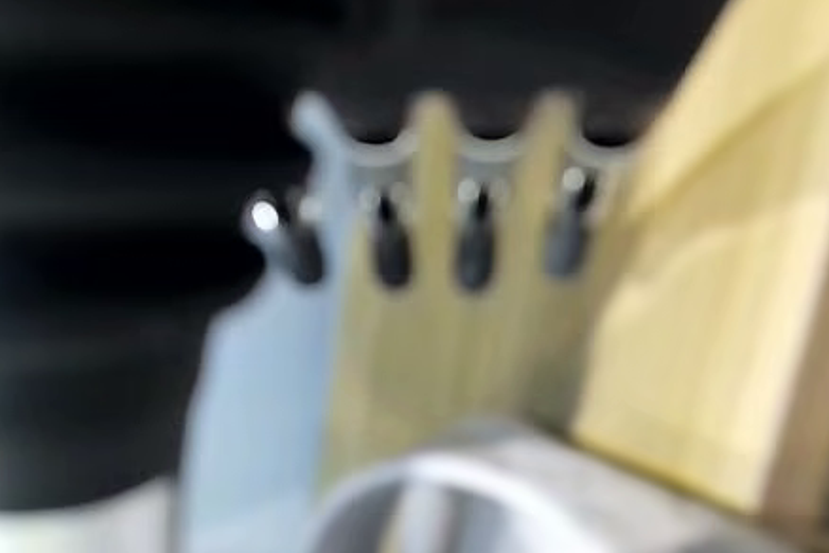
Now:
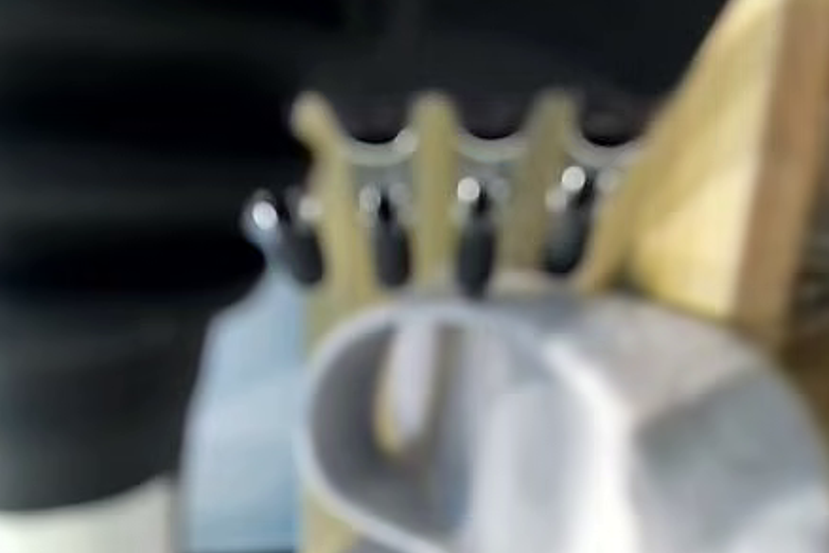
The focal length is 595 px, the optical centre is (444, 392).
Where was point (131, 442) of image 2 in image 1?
on the gripper
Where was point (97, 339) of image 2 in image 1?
on the gripper
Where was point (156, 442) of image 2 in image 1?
on the gripper
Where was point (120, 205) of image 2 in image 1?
on the gripper
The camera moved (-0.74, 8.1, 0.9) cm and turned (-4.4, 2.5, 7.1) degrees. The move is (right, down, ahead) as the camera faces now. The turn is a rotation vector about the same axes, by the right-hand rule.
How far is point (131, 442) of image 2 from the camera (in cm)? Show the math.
Match in image 1: it moves with the camera, so can't triangulate
Estimated depth ≈ 9.2 cm
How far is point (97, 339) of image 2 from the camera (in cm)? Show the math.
Match in image 1: it moves with the camera, so can't triangulate
Estimated depth ≈ 7.5 cm
